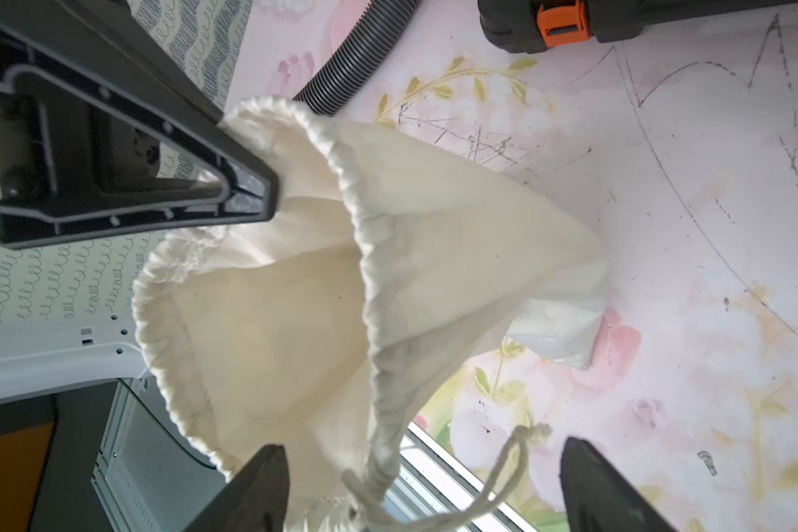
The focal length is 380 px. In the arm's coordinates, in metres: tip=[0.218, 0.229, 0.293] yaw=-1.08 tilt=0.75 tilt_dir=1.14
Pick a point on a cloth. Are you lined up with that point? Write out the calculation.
Cloth: pixel (386, 315)
Spot straight below the gripper: (581, 341)
Error right in the picture ≈ -0.005 m
Error up in the picture ≈ 0.035 m
Picture right, in the arm's axes = (cos(yaw), sin(yaw)) = (cos(-1.08), sin(-1.08)) = (0.471, -0.882)
Picture up, in the arm's axes = (-sin(yaw), cos(yaw)) = (0.882, 0.471)
Move = error right * picture right + error up * picture up = -0.005 * (0.471, -0.882) + 0.035 * (0.882, 0.471) = (0.029, 0.021) m
New position = tip + move = (0.218, 0.229) + (0.029, 0.021) = (0.247, 0.250) m
Length of the move = sqrt(0.029^2 + 0.021^2) = 0.036 m
Lined up (within 0.02 m)? 0.036 >= 0.02, so no
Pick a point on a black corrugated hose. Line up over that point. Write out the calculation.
Black corrugated hose: pixel (363, 49)
Spot straight below the gripper: (581, 341)
Error right in the picture ≈ -0.216 m
Error up in the picture ≈ 0.299 m
Picture right, in the arm's axes = (cos(yaw), sin(yaw)) = (cos(-1.08), sin(-1.08)) = (0.471, -0.882)
Picture up, in the arm's axes = (-sin(yaw), cos(yaw)) = (0.882, 0.471)
Move = error right * picture right + error up * picture up = -0.216 * (0.471, -0.882) + 0.299 * (0.882, 0.471) = (0.162, 0.331) m
New position = tip + move = (0.218, 0.229) + (0.162, 0.331) = (0.380, 0.560) m
Length of the move = sqrt(0.162^2 + 0.331^2) = 0.369 m
Already lined up (within 0.02 m)? 0.369 >= 0.02, so no
